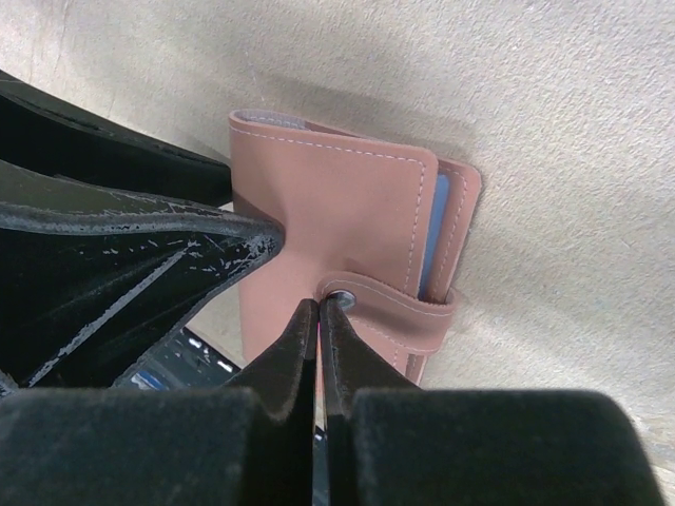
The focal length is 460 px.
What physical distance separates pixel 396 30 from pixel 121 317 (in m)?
0.11

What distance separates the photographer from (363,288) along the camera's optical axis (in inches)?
5.68

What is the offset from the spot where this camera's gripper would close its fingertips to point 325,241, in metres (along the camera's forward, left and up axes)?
(-0.004, -0.002, 0.021)

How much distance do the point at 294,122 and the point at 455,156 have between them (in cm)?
5.3

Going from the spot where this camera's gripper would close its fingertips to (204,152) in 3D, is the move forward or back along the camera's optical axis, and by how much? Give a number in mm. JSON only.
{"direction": "forward", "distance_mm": 29}

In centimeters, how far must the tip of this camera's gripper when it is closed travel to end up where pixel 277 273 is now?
2.2

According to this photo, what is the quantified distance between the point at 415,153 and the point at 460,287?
5.2cm

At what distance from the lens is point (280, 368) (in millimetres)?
87

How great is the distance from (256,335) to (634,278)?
5.19 inches

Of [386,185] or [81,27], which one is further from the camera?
[81,27]

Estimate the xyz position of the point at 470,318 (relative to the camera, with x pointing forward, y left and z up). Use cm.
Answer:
(15.5, -4.5, -2.2)

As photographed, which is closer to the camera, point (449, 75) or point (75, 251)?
point (75, 251)

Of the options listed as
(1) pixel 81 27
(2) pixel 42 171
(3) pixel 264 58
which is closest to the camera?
(2) pixel 42 171

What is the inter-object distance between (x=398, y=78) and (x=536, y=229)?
5.8cm

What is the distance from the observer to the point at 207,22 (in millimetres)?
151

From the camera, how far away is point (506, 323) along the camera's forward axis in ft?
0.49

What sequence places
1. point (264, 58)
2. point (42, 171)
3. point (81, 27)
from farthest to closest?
point (81, 27)
point (264, 58)
point (42, 171)

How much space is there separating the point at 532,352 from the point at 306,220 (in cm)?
8.5

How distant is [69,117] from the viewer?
0.12m

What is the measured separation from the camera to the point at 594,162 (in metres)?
0.12

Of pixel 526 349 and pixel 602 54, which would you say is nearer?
pixel 602 54

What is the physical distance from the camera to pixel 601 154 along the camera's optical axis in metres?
0.12

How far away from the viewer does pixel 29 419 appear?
0.104 ft

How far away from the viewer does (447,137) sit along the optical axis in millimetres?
131

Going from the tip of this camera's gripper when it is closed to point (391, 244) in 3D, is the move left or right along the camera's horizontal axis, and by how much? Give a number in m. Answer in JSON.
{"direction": "right", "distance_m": 0.022}

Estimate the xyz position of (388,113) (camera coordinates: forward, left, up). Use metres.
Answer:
(0.136, -0.015, 0.041)

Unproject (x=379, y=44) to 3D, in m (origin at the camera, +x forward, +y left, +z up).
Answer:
(0.128, -0.011, 0.058)
